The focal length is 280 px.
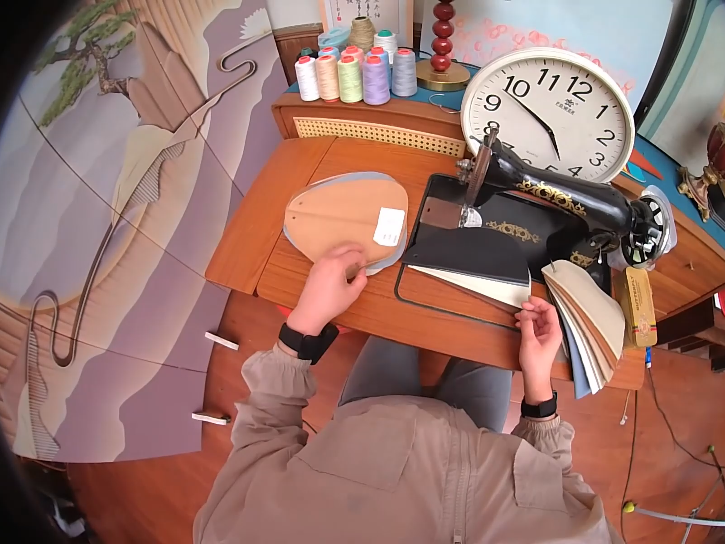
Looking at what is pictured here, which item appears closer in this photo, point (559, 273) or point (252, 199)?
point (559, 273)

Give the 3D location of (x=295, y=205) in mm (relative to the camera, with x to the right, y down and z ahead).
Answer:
(-128, -123, 506)

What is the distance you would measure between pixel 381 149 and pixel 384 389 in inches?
21.24

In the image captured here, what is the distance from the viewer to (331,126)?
612mm

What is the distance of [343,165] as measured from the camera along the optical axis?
22.54 inches

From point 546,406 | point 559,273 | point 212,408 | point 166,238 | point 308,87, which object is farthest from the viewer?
point 212,408

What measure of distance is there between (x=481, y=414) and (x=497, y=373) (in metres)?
0.111

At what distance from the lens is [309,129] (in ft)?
2.108

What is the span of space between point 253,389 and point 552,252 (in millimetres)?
552

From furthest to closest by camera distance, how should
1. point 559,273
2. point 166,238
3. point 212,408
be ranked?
point 212,408 → point 166,238 → point 559,273

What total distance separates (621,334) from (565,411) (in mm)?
934

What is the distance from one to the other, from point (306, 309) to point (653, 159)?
94.0 centimetres

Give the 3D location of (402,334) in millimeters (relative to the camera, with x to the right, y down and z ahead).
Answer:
(62, 98, 427)

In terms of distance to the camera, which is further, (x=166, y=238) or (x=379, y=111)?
(x=166, y=238)

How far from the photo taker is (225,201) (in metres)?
1.027

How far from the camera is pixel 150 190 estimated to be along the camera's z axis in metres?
0.658

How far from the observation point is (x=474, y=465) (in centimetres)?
19.5

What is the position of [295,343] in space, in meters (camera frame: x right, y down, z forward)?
(-0.090, 0.093, 0.355)

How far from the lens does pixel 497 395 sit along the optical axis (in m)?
0.537

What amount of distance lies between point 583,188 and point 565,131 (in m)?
0.132

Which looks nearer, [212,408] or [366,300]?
[366,300]

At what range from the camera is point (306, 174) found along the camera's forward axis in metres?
0.583

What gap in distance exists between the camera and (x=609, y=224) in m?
0.294
